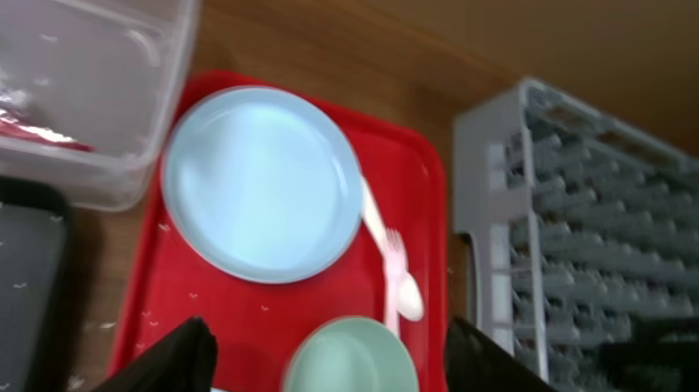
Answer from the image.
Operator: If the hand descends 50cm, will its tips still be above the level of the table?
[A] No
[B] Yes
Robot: A
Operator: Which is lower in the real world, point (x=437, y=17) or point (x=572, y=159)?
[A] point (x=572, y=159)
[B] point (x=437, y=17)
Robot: B
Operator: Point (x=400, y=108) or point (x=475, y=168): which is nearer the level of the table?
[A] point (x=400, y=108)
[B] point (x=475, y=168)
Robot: A
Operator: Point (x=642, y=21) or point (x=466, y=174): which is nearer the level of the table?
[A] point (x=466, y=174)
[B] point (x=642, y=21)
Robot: A
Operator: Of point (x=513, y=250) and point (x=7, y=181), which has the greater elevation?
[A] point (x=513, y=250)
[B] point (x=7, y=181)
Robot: A
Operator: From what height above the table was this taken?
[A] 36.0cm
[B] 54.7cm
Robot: A
